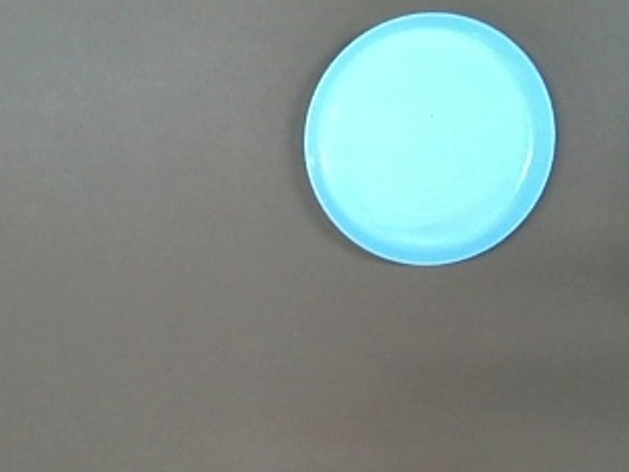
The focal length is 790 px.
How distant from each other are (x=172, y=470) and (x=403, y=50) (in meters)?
0.390

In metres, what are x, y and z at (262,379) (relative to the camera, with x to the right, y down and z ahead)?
(-0.043, 0.118, 0.646)

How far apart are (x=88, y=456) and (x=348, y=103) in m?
0.366

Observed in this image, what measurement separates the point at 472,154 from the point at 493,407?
0.205 m

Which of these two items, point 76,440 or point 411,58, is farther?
point 76,440

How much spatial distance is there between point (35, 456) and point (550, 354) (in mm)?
441

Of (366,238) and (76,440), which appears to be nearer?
(366,238)

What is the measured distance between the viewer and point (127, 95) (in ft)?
2.053

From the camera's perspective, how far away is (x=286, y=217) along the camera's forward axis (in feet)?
2.069

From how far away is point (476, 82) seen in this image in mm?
607

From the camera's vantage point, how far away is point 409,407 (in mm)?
643

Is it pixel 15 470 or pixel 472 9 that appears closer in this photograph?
pixel 472 9

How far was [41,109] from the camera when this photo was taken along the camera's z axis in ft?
2.067

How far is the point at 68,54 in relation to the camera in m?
0.624

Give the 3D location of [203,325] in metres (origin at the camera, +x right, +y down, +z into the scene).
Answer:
(-0.091, 0.074, 0.643)

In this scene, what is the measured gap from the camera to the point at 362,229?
2.029 ft

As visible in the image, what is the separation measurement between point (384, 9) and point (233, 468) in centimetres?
38.9

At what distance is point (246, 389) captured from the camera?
648 mm

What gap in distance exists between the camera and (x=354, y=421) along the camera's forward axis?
2.121 ft

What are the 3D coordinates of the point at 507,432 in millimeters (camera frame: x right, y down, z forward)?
(158, 161, 642)

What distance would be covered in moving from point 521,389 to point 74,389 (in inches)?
14.60
